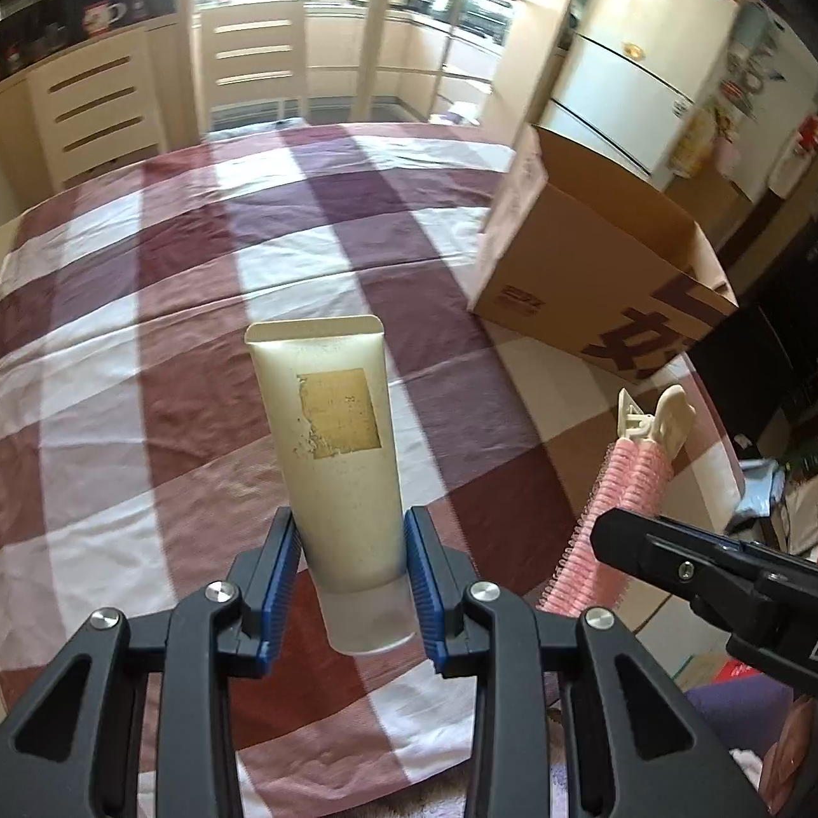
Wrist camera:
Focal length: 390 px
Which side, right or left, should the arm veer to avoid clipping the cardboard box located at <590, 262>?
left
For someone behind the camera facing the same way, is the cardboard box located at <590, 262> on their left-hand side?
no
